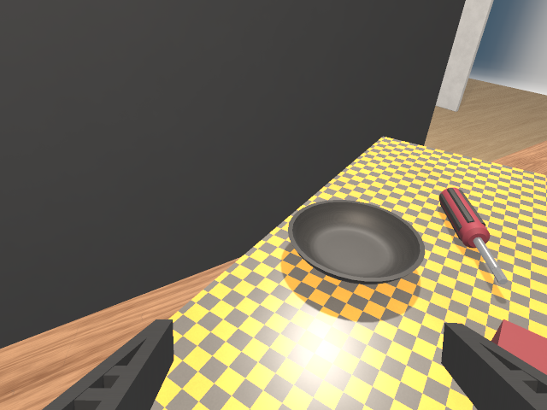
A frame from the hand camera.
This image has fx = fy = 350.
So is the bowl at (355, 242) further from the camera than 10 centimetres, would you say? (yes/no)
Yes
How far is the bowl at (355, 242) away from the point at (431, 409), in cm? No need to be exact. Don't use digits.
Eleven centimetres
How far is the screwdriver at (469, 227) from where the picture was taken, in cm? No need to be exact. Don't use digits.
Twenty-five centimetres
